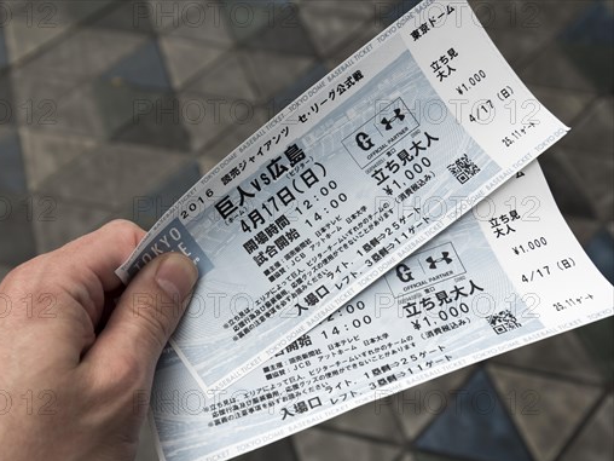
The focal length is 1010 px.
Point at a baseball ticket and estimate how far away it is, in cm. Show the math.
Position in the image: (398, 329)
Edge pixels: (158, 449), (575, 242)
Apparent size = √((575 - 158)² + (449 - 242)²) = 466 px
True size ≈ 17.2 cm
Depth = focal length × true size / apparent size = 1010 × 17.2 / 466 = 37.3 cm
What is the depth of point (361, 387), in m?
0.373
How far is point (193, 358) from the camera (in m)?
0.380
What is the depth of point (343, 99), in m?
0.364
